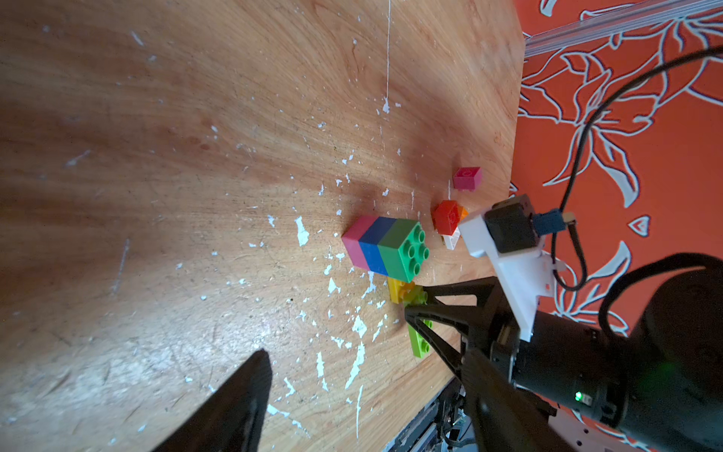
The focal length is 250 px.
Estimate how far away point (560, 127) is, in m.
0.662
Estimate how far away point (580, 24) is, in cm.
62.5
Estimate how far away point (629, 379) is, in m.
0.156
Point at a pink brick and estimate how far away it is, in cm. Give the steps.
Position in the image: (467, 179)
Opposite edges: (453, 178), (481, 178)
Size in pixels = 481 − 453 = 28 px
Physical size ≈ 3.9 cm
Distance = focal length × physical size / size in pixels = 250 × 3.9 / 28 = 34.8 cm
